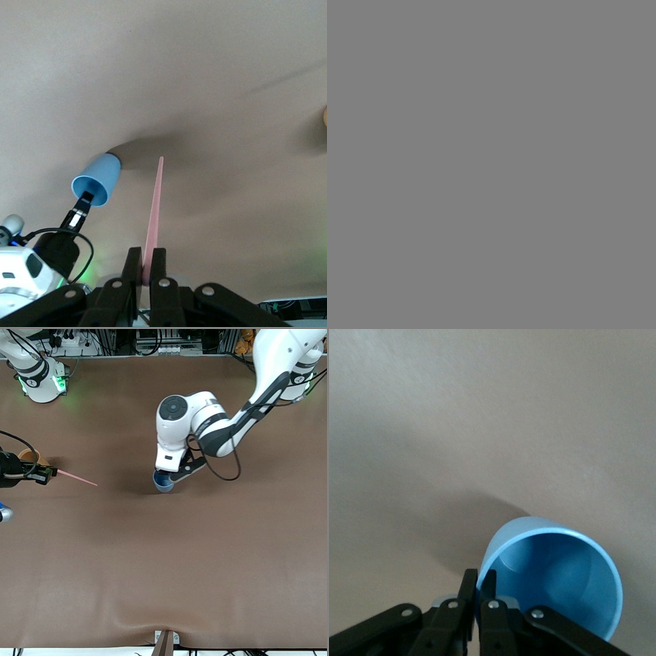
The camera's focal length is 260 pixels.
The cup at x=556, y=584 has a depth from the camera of 201 mm.
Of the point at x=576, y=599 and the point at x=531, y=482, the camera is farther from the point at x=531, y=482.
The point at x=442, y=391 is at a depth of 235 mm.
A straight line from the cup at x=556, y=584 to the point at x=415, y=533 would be 135 mm long.
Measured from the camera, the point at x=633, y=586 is 253 mm away.
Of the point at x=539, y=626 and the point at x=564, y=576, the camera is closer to the point at x=539, y=626.
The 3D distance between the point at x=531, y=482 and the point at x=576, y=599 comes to 108 mm.
